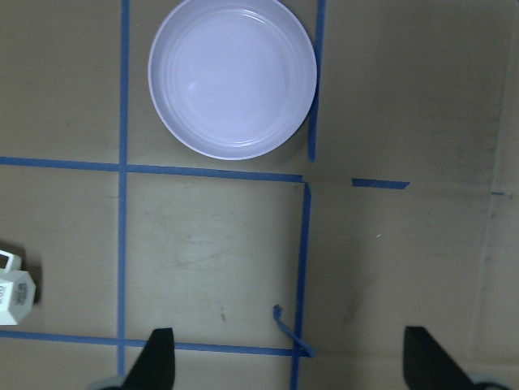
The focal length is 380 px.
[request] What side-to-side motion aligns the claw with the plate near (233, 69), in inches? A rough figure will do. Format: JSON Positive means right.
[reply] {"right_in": -2}
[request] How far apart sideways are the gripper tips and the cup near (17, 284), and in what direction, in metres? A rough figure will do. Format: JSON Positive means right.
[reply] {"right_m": -0.31}
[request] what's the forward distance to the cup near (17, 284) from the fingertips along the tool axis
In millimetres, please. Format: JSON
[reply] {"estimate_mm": 294}
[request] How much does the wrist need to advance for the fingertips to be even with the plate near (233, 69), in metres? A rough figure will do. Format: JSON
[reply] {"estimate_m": 0.32}
